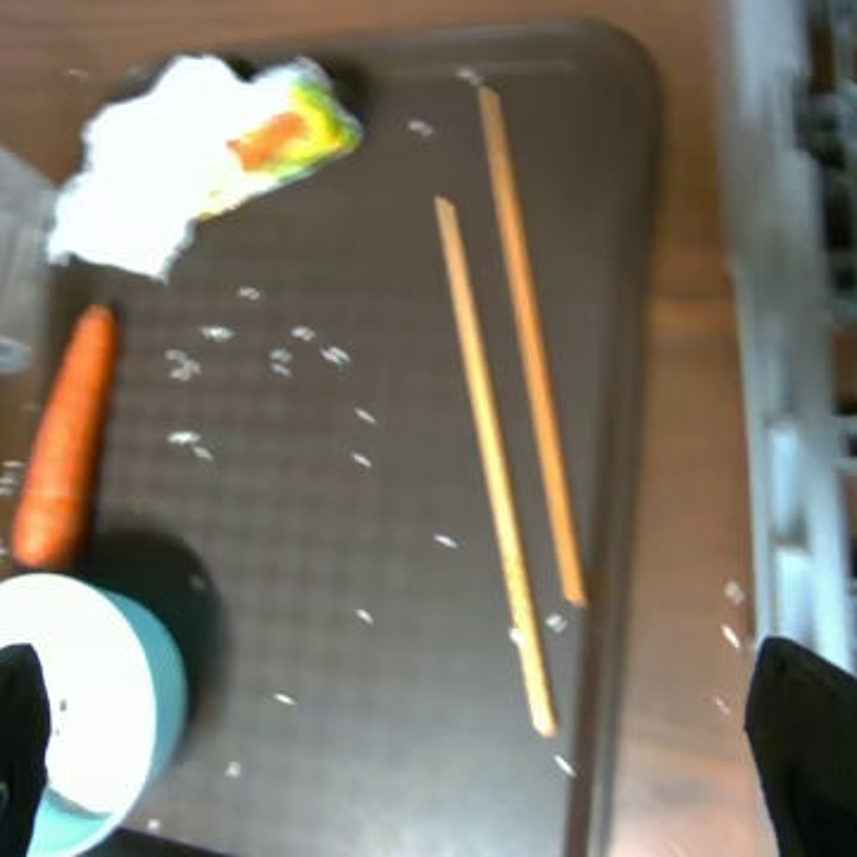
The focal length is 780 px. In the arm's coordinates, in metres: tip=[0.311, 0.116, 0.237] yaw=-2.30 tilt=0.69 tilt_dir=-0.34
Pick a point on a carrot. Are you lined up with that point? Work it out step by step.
Carrot: pixel (60, 441)
Spot straight below the gripper: (578, 620)
Error right in the image ~ -0.247 m
Error up in the image ~ 0.081 m
Image right, in the arm's axes = (cos(yaw), sin(yaw)) = (cos(-2.30), sin(-2.30)) = (-0.666, -0.746)
Image up, in the arm's axes = (-sin(yaw), cos(yaw)) = (0.746, -0.666)
Move = error right * image right + error up * image up = -0.247 * (-0.666, -0.746) + 0.081 * (0.746, -0.666) = (0.225, 0.130) m
New position = tip + move = (0.311, 0.116) + (0.225, 0.130) = (0.536, 0.246) m
Distance to move = sqrt(0.225**2 + 0.130**2) = 0.260 m
Lined up (within 0.02 m)? 0.260 >= 0.02, so no
